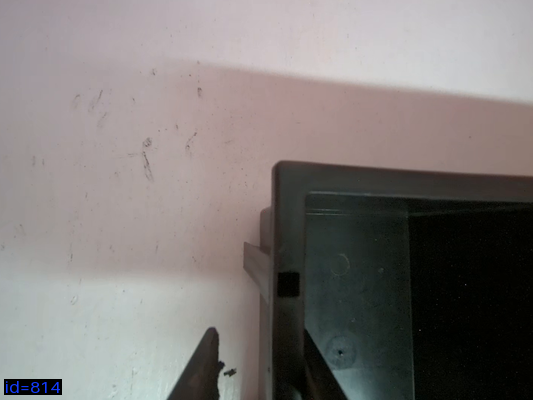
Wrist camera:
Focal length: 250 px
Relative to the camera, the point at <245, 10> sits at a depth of 16.3 cm.
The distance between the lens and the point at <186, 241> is 14.4 cm.
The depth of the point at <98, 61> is 14.2 cm.
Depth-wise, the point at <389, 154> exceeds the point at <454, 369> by 3.6 cm.
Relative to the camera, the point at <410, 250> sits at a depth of 16.6 cm.
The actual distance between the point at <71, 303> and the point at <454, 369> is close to 20.7 cm.
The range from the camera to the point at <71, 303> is 12.8 cm.
